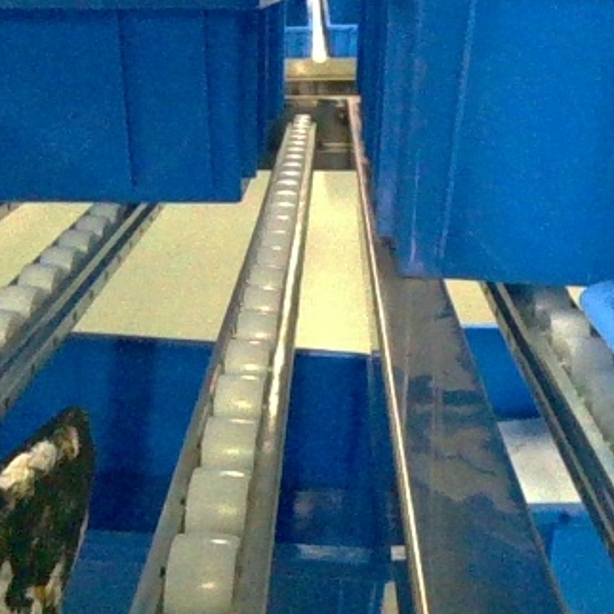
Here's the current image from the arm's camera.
How far does the conveyor @ <237, 433> lie from the point of view of this shot?
32.5 centimeters
Is the conveyor @ <237, 433> right of the gripper or left of it?
left
